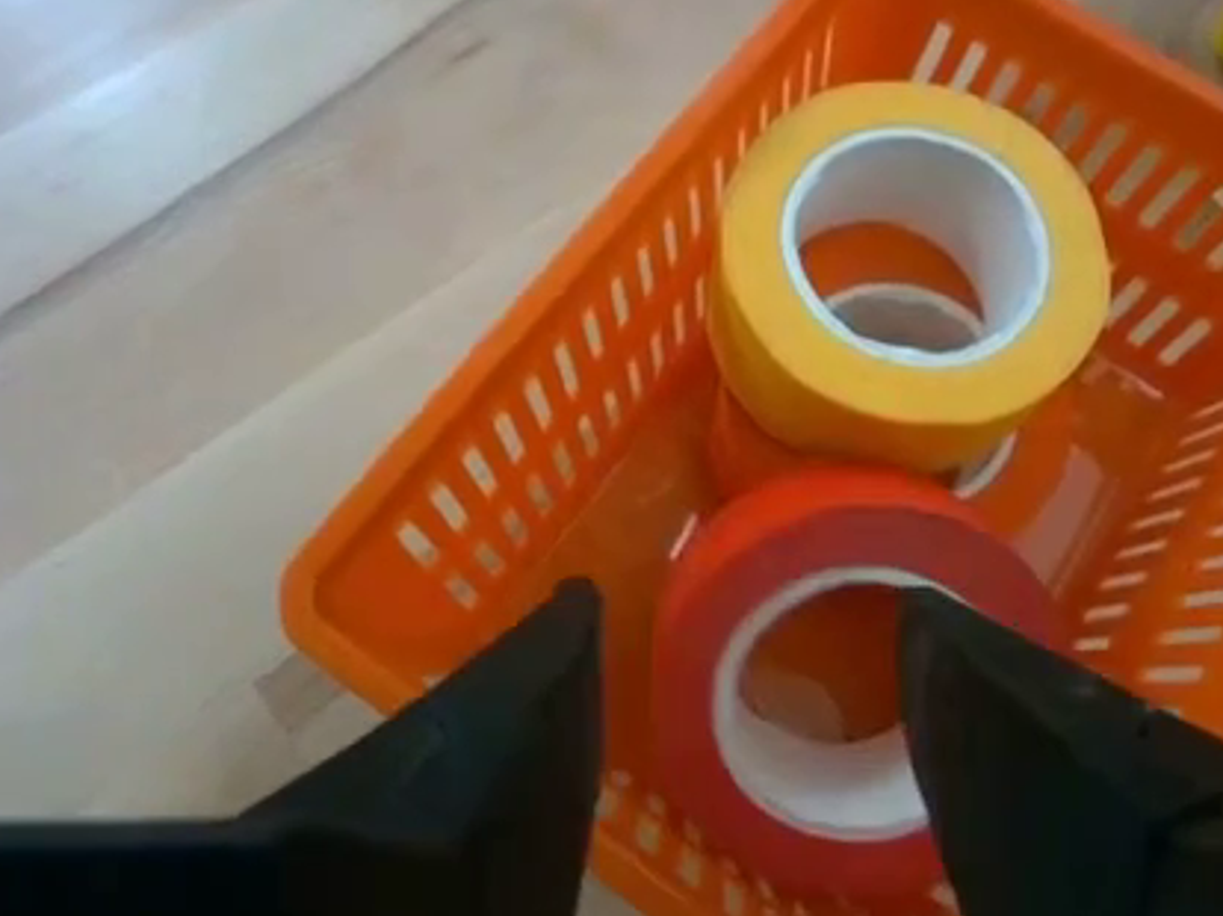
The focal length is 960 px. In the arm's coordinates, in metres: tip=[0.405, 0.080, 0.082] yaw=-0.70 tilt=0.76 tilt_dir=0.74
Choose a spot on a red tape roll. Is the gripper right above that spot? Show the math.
Red tape roll: at (822, 660)
Spot straight below the gripper: (720, 664)
Error right in the image ≈ 0.020 m
Error up in the image ≈ 0.005 m
Image right, in the arm's axes = (cos(yaw), sin(yaw)) = (cos(-0.70), sin(-0.70)) = (0.765, -0.644)
Image up, in the arm's axes = (-sin(yaw), cos(yaw)) = (0.644, 0.765)
Move = error right * image right + error up * image up = 0.020 * (0.765, -0.644) + 0.005 * (0.644, 0.765) = (0.019, -0.009) m
Target = tip + move = (0.405, 0.080) + (0.019, -0.009) = (0.424, 0.071) m
Length of the move = sqrt(0.019^2 + (-0.009)^2) = 0.021 m
Lined up (within 0.02 m)? 0.021 >= 0.02, so no
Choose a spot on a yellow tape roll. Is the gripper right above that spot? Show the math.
Yellow tape roll: at (911, 273)
Spot straight below the gripper: (720, 664)
Error right in the image ≈ 0.033 m
Error up in the image ≈ 0.065 m
Image right, in the arm's axes = (cos(yaw), sin(yaw)) = (cos(-0.70), sin(-0.70)) = (0.765, -0.644)
Image up, in the arm's axes = (-sin(yaw), cos(yaw)) = (0.644, 0.765)
Move = error right * image right + error up * image up = 0.033 * (0.765, -0.644) + 0.065 * (0.644, 0.765) = (0.067, 0.028) m
Target = tip + move = (0.405, 0.080) + (0.067, 0.028) = (0.472, 0.108) m
Length of the move = sqrt(0.067^2 + 0.028^2) = 0.073 m
Lined up (within 0.02 m)? 0.073 >= 0.02, so no
